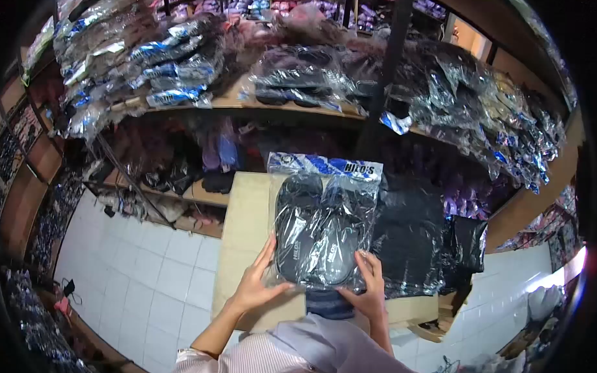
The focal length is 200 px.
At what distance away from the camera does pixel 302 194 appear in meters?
0.388

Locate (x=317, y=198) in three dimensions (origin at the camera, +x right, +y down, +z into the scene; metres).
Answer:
(0.036, 0.023, 0.390)

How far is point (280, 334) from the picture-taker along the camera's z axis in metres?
0.229

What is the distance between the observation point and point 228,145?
90.2 cm

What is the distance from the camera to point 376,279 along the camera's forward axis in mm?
316

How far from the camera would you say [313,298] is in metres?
0.450

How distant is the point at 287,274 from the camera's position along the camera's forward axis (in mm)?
331

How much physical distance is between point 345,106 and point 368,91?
0.093 metres

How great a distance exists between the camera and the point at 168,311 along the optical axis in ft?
3.257

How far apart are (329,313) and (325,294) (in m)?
0.053

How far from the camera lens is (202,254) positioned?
1.301 m

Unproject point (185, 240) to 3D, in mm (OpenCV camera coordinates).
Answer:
(-881, 422, 1340)

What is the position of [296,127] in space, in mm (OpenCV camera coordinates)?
(-9, -292, 949)

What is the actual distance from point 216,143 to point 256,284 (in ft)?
2.601

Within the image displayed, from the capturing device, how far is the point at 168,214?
4.162ft

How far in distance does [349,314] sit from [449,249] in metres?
0.678
